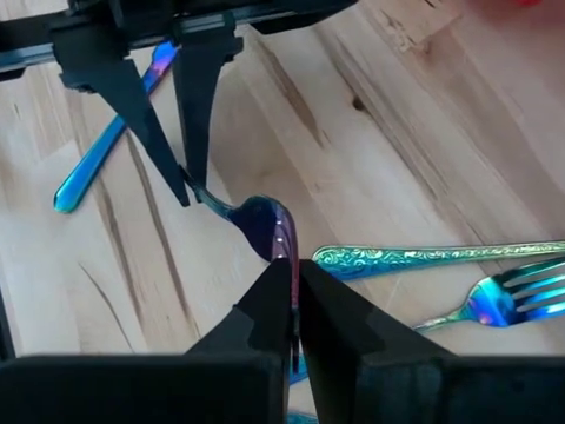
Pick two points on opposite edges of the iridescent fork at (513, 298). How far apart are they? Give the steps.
Real size: about 2.4 cm
Opposite edges: (507, 271), (519, 323)
Size in the image = sqrt((519 - 507)^2 + (323 - 271)^2) = 53 px
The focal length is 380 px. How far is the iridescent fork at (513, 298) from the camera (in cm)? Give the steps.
Depth = focal length * real size / size in the image = 380 * 2.4 / 53 = 17.2 cm
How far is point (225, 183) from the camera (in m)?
0.237
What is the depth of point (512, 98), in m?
0.196
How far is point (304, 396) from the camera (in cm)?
19.0
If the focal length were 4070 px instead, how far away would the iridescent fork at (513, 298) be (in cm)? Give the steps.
Depth = focal length * real size / size in the image = 4070 * 2.4 / 53 = 184.3 cm
